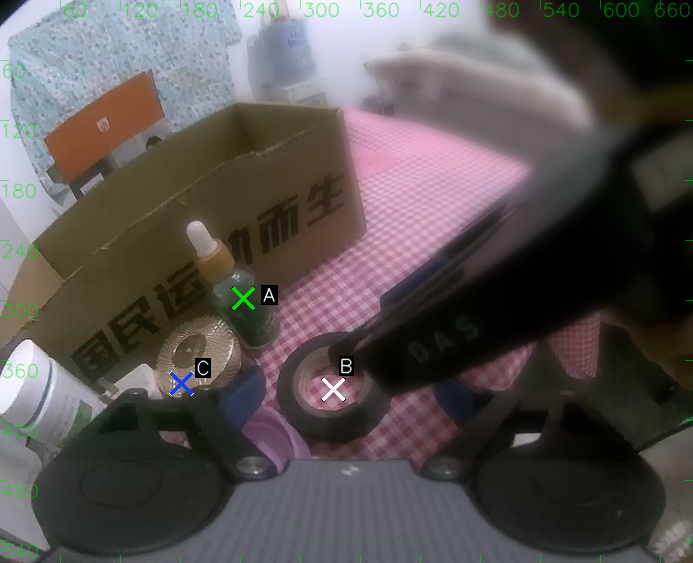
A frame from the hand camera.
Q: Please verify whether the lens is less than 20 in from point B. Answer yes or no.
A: Yes.
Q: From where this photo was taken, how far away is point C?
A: Approx. 6.1 in.
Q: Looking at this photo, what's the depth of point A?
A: Approx. 7.1 in.
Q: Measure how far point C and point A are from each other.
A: Approx. 2.4 in.
